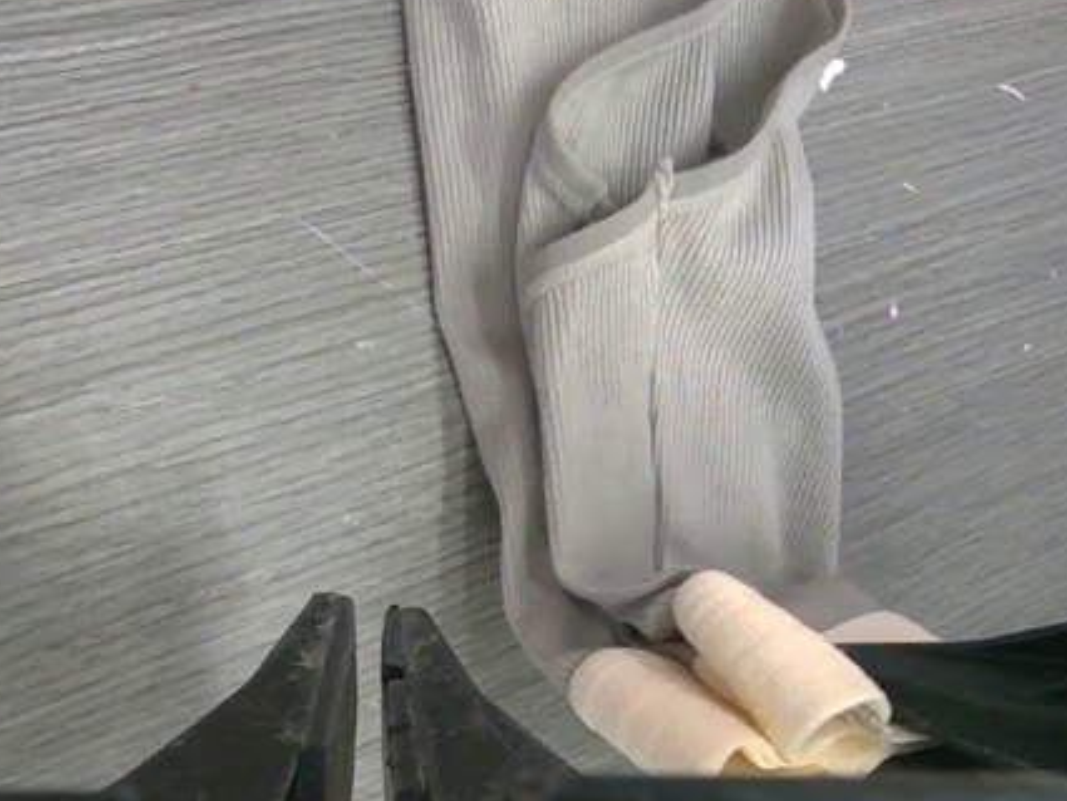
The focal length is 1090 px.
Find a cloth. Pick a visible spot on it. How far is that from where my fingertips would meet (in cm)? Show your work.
Where the fingertips would meet: at (362, 622), depth: about 14.9 cm
Cloth: at (621, 6), depth: about 23.3 cm
Ahead = object depth - fingertip depth = 23.3 - 14.9 = 8.4 cm
Right of the fingertips: about 5.5 cm
Down from the fingertips: about -12.3 cm
Total distance = sqrt(ahead^2 + right^2 + down^2) = sqrt(8.4^2 + 5.5^2 + (-12.3)^2) = 15.9 cm
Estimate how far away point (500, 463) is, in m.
0.23
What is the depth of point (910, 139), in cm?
28.1
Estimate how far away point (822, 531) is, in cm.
24.3
